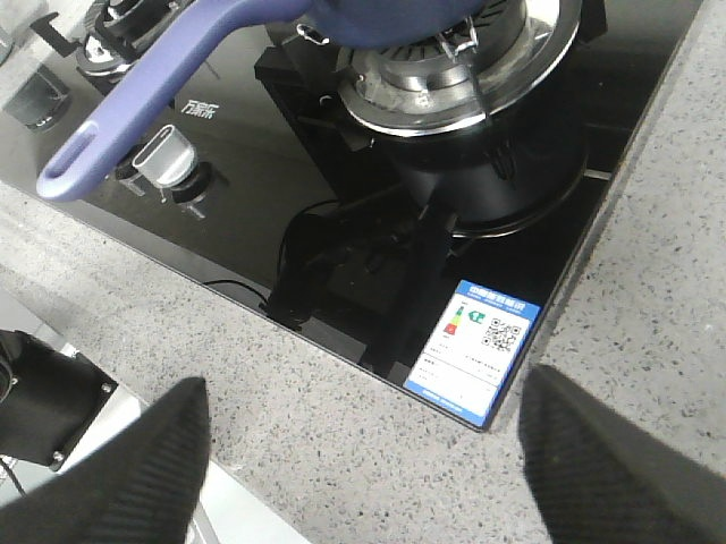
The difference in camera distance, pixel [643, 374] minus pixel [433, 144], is -12.1 cm.
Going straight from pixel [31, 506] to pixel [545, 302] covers 25.2 cm.
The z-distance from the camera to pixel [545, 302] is 28.4 cm.
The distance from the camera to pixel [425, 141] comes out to 37.7 cm.
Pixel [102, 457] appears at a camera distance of 8.2 cm.
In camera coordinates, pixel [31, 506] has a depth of 7.0 cm.
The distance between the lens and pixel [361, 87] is 41.4 cm.
